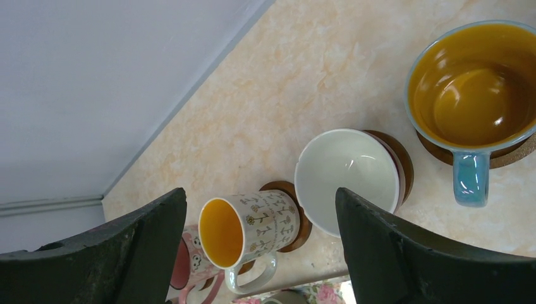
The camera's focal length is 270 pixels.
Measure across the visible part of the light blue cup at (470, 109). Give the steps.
Physical size: about 12.9 cm
Edges: (470, 24), (470, 206)
Apparent size = 206 - 24 = 182 px
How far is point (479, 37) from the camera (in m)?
0.191
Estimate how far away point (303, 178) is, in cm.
31.4
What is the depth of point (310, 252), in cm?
40.1
